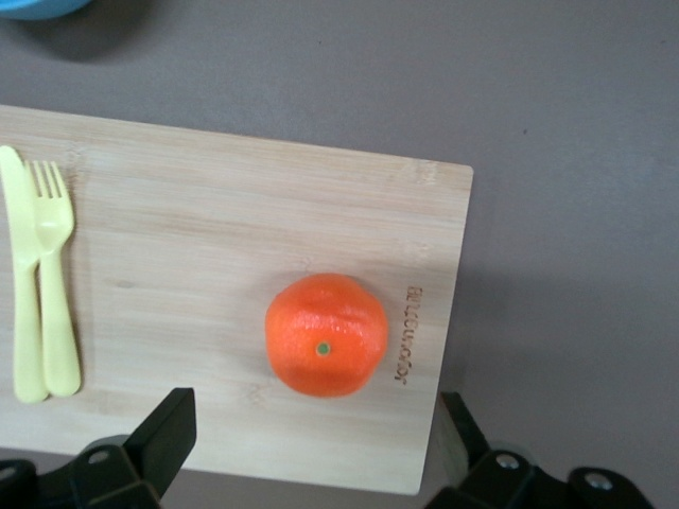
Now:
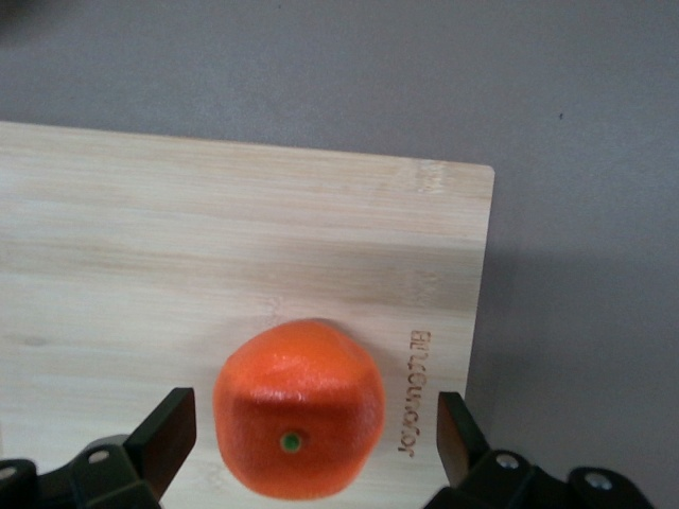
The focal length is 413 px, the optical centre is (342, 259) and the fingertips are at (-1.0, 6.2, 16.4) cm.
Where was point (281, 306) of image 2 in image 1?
[312, 264]
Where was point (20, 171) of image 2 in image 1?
[124, 156]
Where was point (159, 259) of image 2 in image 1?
[223, 225]
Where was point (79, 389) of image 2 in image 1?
[155, 323]
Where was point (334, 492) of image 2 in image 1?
[349, 392]
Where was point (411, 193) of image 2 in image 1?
[411, 184]
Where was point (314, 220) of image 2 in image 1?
[339, 200]
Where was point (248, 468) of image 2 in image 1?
[290, 368]
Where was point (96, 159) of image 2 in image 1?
[180, 149]
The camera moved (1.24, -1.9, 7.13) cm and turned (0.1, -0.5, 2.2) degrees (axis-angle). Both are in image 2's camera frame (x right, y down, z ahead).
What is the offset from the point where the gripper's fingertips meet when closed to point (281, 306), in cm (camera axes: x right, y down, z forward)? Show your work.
In image 1: (312, 264)
Lens distortion: small
Without the rotation = (312, 264) rotated by (-0.1, 0.5, -2.2) degrees = (316, 266)
Shift in y = 266 - 306 = -40 px
Pixels from centre = 266 - 259 = 7 px
Depth = (focal length * move down - pixels from centre * move ahead) / shift = (413 * (-1.9) - 7 * 7.13) / (-40) = (-784.7 - 49.91) / (-40) = -834.61 / (-40) = 20.9 cm
Right of the camera = (x - centre x) * depth / focal length = (281 - 342) * 20.9 / 413 = -3.1 cm
Down from the camera = (y - centre y) * depth / focal length = (306 - 259) * 20.9 / 413 = 2.4 cm
From the fingertips = (right, down, depth) - fingertips = (-3.1, 2.4, 20.9) - (-1.0, 6.2, 16.4) = (-2.1, -3.8, 4.5) cm
Would closing now pinch that exact spot? no
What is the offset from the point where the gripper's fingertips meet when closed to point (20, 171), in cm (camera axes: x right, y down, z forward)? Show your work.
In image 1: (124, 156)
Lens distortion: small
Without the rotation = (124, 156) rotated by (-0.1, 0.5, -2.2) degrees = (125, 166)
Shift in x = 125 - 20 = 105 px
Pixels from centre = 125 - 342 = -217 px
Depth = (focal length * move right - pixels from centre * move ahead) / shift = (413 * 1.24 - (-217) * 7.13) / 105 = (512.12 - (-1547.21)) / 105 = 2059.33 / 105 = 19.6 cm
Right of the camera ≈ -15.5 cm
Down from the camera ≈ -4.2 cm
From the fingertips = (right, down, depth) - fingertips = (-15.5, -4.2, 19.6) - (-1.0, 6.2, 16.4) = (-14.5, -10.4, 3.2) cm
Would closing now pinch that exact spot? no
